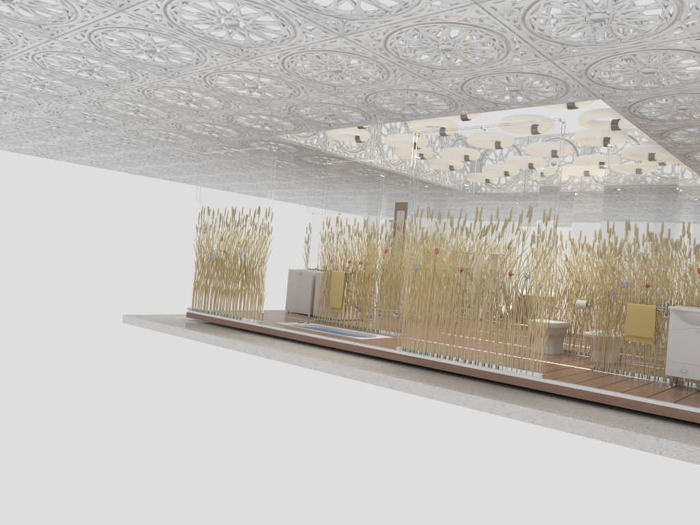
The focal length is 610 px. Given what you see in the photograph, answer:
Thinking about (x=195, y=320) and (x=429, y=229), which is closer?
(x=429, y=229)

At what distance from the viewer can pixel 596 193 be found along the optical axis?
8.25 m

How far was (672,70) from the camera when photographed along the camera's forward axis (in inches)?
197

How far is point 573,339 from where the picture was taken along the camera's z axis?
8.34 metres

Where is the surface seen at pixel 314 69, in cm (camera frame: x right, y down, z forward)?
(-34, -184, 578)

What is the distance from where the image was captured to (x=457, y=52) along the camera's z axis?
16.5 ft

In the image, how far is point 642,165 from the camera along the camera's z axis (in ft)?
22.0

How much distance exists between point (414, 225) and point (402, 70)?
6.74ft

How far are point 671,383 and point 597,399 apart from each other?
1.06 metres

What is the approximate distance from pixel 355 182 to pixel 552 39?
507 centimetres

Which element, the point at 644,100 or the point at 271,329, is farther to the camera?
the point at 271,329

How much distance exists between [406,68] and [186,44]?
6.47 ft

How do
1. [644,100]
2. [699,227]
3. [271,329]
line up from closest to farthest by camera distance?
[644,100] < [699,227] < [271,329]

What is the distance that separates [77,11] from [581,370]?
20.0ft

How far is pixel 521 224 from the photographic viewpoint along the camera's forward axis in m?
6.26

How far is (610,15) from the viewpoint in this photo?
19.5 ft

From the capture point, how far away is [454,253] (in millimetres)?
6763

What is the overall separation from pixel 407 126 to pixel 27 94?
6593mm

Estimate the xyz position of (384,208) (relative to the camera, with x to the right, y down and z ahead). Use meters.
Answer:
(0.51, -0.81, 9.03)

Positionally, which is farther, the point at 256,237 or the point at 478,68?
the point at 256,237

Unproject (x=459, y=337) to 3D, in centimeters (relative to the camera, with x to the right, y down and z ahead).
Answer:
(120, 82, 665)

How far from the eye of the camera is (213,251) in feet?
31.6

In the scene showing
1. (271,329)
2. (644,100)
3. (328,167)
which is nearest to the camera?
(644,100)
